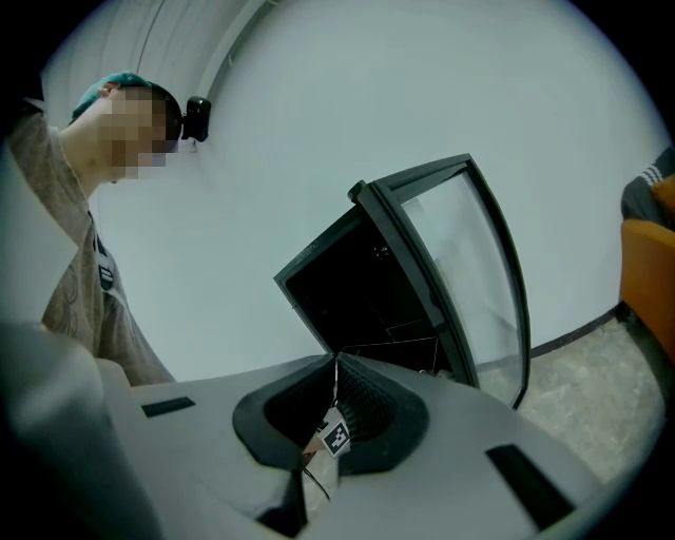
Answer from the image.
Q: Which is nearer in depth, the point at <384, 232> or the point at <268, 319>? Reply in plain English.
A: The nearer to the camera, of the point at <384, 232> and the point at <268, 319>, is the point at <384, 232>.
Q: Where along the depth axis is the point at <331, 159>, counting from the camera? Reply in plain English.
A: The point at <331, 159> is at a depth of 25.9 inches.
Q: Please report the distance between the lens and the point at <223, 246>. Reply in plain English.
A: The picture puts the point at <223, 246> at a depth of 36.7 inches.
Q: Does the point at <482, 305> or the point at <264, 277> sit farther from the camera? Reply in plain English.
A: Of the point at <482, 305> and the point at <264, 277>, the one farther from the camera is the point at <264, 277>.
